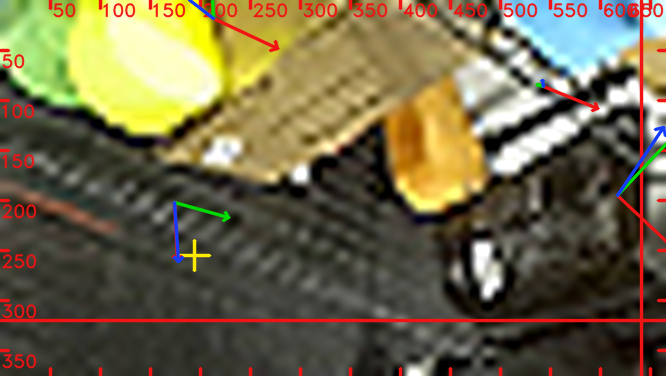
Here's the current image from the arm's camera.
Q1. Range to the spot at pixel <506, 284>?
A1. Its depth is about 39.7 inches.

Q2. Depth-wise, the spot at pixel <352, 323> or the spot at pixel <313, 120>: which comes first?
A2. The spot at pixel <313, 120>.

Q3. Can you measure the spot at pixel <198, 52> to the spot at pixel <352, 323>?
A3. 23.3 inches

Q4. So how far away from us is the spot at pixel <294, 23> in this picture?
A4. Its depth is about 27.6 inches.

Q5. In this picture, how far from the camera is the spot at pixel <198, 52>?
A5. The camera is 29.2 inches from the spot at pixel <198, 52>.

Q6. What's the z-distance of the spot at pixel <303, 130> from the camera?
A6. Depth: 32.2 inches.

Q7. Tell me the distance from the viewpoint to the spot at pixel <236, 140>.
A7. About 32.0 inches from the camera.

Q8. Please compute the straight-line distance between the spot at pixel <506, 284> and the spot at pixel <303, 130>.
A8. The distance is about 13.5 inches.

